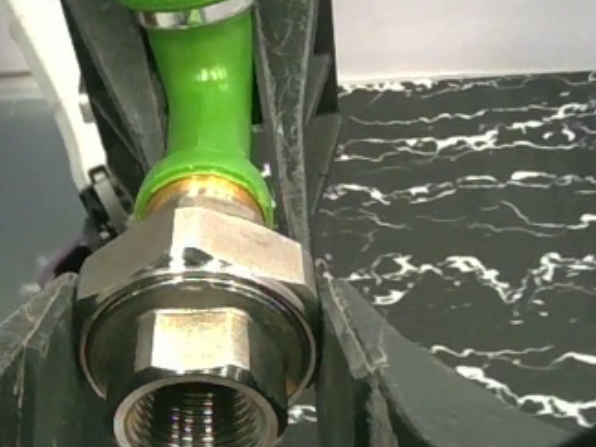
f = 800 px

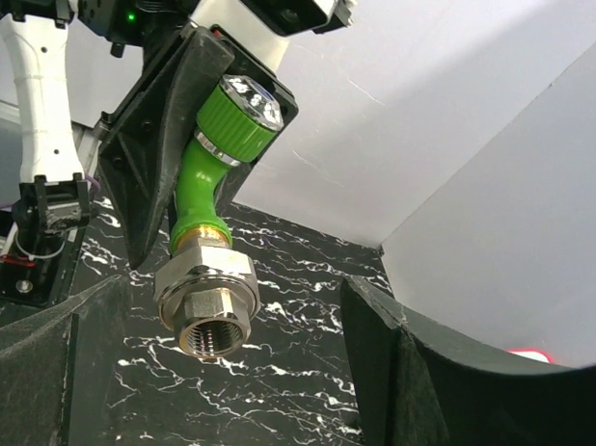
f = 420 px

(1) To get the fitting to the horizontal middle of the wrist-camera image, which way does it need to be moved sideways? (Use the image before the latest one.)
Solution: Right.
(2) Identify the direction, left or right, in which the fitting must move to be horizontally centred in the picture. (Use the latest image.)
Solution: Right.
